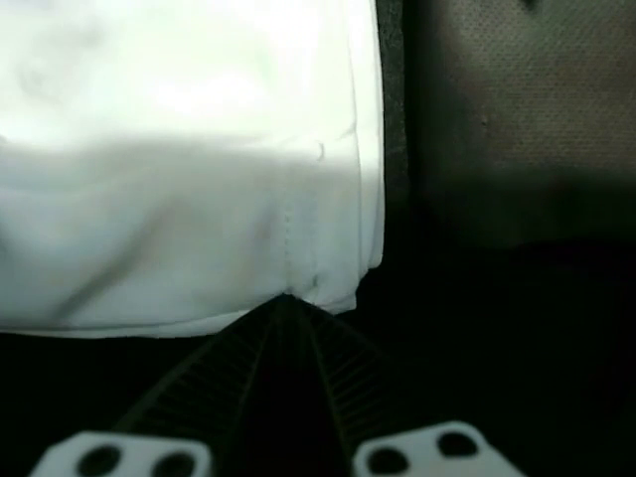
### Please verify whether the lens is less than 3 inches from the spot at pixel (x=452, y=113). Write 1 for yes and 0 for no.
0

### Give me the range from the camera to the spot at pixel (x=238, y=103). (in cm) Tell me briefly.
The depth of the spot at pixel (x=238, y=103) is 13.0 centimetres.

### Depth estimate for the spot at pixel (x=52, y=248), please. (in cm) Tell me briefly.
From the lens, the spot at pixel (x=52, y=248) is about 12.7 centimetres away.

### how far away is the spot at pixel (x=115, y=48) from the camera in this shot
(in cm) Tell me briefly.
The spot at pixel (x=115, y=48) has a depth from the camera of 12.7 centimetres.

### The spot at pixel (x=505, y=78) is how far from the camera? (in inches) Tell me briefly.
The estimated depth of the spot at pixel (x=505, y=78) from the camera is 4.5 inches.

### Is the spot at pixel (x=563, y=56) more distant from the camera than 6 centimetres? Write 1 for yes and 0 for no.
1

